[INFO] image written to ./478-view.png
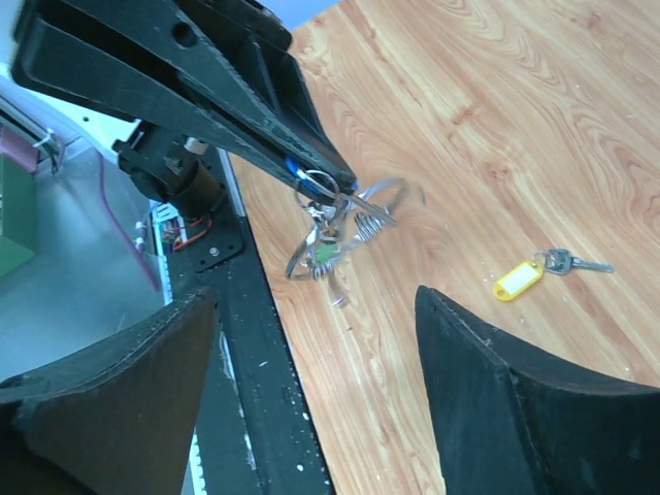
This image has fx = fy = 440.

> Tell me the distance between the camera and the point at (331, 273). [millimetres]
477 mm
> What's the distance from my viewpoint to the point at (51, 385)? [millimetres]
68 mm
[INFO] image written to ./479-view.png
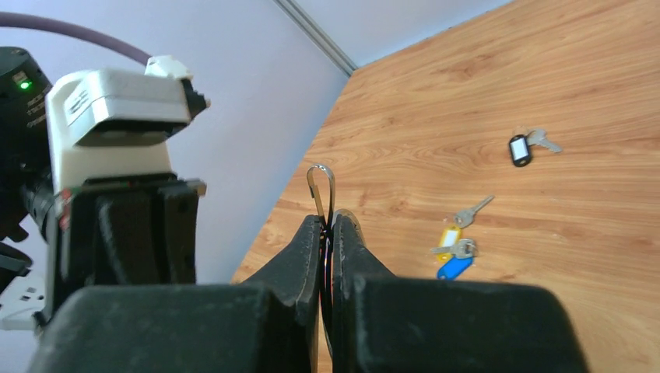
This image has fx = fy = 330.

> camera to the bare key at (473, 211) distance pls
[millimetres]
394 mm
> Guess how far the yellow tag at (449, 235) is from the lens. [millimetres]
399 mm
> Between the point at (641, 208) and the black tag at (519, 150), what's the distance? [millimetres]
136 mm
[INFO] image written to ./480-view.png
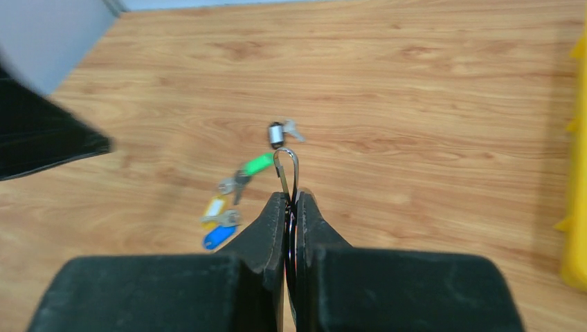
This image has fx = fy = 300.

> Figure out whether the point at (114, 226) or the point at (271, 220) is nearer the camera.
the point at (271, 220)
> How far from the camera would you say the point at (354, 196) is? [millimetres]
362 mm
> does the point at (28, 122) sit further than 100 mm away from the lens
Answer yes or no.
yes
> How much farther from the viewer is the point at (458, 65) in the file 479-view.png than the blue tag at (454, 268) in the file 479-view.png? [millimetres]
226 mm
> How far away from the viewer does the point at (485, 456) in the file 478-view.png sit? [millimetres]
84 mm
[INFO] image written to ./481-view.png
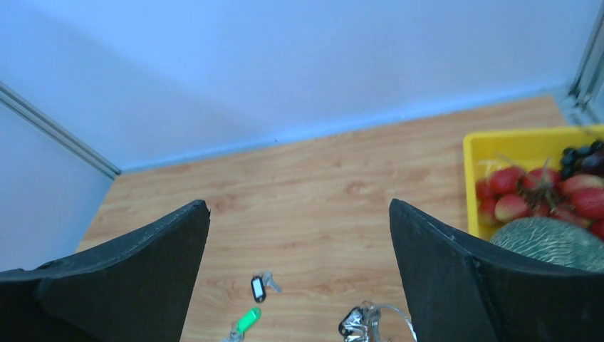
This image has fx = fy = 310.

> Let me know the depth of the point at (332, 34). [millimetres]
537 mm
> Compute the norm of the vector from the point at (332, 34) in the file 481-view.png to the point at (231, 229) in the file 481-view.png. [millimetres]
427 mm
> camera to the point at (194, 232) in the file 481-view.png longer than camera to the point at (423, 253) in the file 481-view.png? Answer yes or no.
yes
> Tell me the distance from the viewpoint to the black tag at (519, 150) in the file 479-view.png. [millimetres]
394 mm
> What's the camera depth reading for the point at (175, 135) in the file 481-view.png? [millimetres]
801 mm
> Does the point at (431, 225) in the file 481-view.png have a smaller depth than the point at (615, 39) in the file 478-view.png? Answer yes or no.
yes
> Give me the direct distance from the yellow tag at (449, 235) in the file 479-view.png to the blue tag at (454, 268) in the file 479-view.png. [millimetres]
44 mm
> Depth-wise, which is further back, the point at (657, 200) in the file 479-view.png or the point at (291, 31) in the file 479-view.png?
the point at (291, 31) in the file 479-view.png
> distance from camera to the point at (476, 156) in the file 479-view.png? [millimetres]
443 mm
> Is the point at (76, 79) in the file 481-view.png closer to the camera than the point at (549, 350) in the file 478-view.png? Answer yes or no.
no
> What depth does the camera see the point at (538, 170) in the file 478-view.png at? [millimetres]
451 mm
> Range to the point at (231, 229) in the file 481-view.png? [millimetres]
642 mm
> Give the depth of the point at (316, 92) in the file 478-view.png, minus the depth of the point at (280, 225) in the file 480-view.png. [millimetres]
512 mm
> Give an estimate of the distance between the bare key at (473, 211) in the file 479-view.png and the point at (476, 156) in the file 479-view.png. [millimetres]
88 mm
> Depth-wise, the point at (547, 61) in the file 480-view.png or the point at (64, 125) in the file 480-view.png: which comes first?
the point at (64, 125) in the file 480-view.png
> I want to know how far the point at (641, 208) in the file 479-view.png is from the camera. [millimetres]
277 mm
